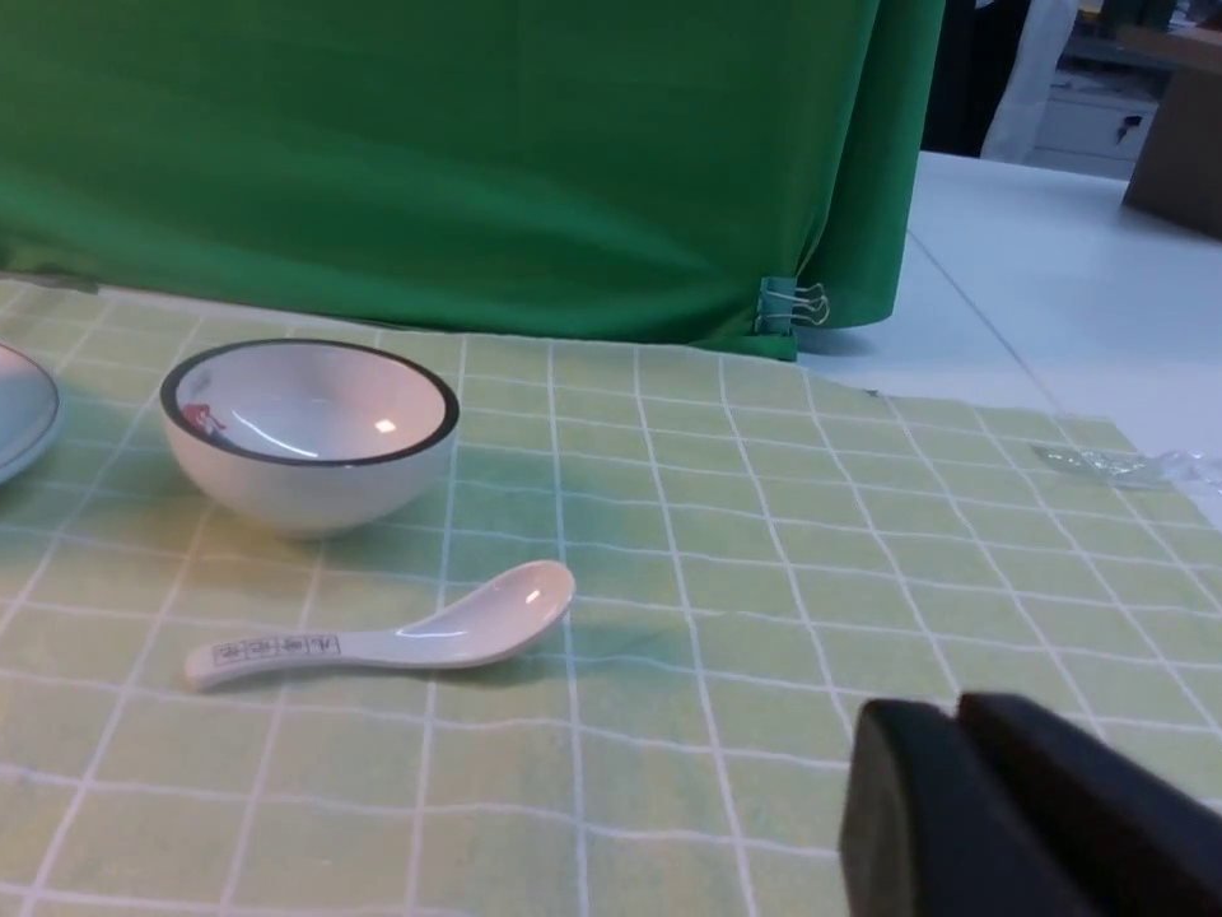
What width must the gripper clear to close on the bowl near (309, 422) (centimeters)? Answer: Approximately 9.7 centimeters
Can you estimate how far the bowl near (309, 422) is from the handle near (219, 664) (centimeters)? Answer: Approximately 13.5 centimeters
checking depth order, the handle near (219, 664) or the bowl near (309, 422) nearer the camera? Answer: The handle
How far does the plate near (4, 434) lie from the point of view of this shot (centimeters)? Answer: Approximately 44.4 centimeters
